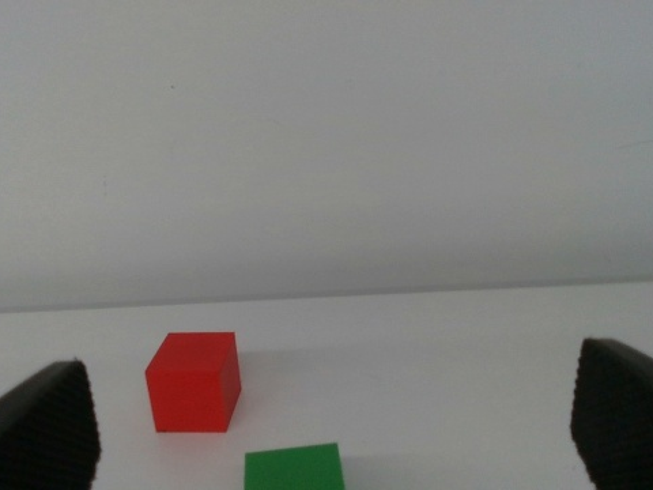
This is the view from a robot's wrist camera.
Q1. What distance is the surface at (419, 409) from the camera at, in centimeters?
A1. around 42.5 centimeters

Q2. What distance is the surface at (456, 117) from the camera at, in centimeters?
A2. around 61.3 centimeters

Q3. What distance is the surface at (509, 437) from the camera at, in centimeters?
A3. around 39.6 centimeters

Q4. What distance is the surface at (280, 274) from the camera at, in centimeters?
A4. around 66.8 centimeters

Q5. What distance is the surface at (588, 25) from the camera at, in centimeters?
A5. around 58.8 centimeters

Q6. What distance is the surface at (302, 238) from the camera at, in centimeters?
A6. around 65.5 centimeters

